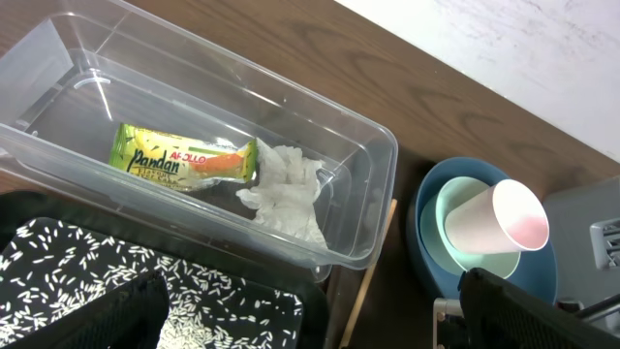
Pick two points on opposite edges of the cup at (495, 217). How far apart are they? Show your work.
Actual size ≈ 6.8 cm
Opposite edges: (493, 186), (498, 252)
Size in the image = √((498 − 493)² + (252 − 186)²) = 66 px
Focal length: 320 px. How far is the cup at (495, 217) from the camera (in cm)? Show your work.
Distance = focal length × actual size / size in the image = 320 × 6.8 / 66 = 33.0 cm
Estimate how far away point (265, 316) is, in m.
0.286
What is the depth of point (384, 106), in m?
0.450
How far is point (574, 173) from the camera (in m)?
0.551
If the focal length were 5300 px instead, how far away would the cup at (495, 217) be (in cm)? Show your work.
Distance = focal length × actual size / size in the image = 5300 × 6.8 / 66 = 546.1 cm
